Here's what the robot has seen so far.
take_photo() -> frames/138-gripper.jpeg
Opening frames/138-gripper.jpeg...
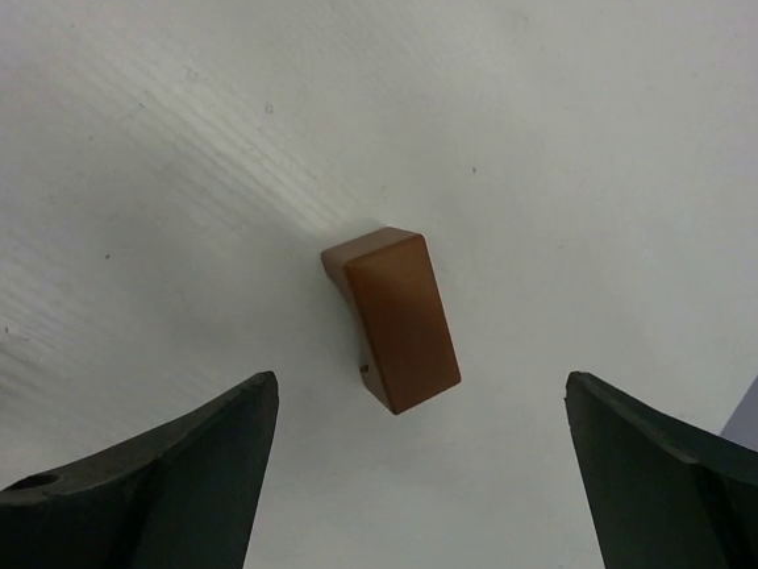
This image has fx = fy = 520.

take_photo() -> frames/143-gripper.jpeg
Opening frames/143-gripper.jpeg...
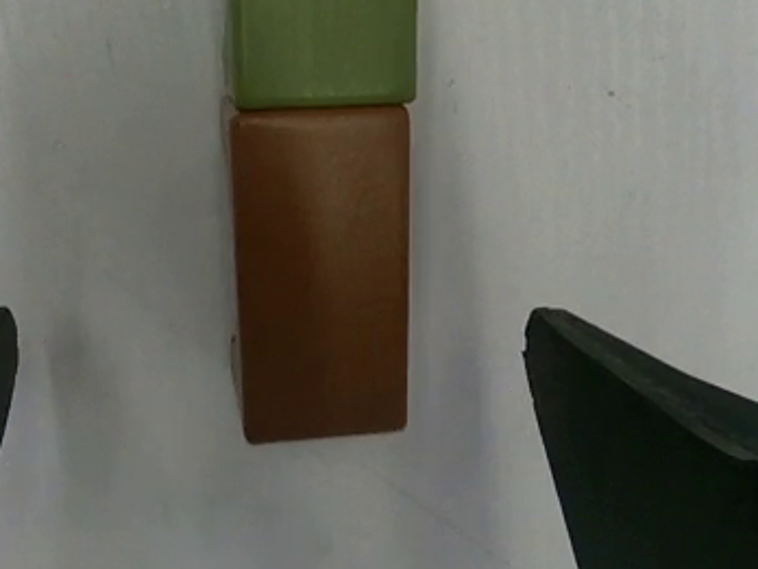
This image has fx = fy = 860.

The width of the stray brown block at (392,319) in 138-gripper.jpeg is 30 millimetres.
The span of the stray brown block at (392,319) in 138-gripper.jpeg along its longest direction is 62 millimetres.
